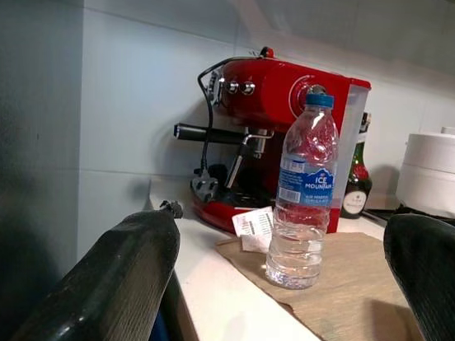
Q1. In the camera's frame, with x right, y forward, z up, what is the (x, y, z) position of the bottle in millimetres?
A1. [55, 345, 33]

